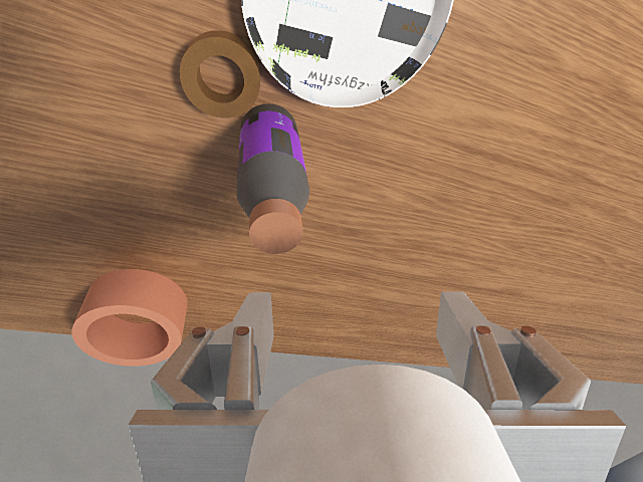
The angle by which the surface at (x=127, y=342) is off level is 90 deg.
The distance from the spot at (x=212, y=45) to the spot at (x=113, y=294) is 24.6 cm.
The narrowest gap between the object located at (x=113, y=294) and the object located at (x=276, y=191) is 17.3 cm.
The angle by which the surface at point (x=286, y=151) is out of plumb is 0 deg.
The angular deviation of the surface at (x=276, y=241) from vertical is 90 deg.
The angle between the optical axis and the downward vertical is 41 deg.
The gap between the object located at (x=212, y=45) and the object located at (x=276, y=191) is 0.6 cm.
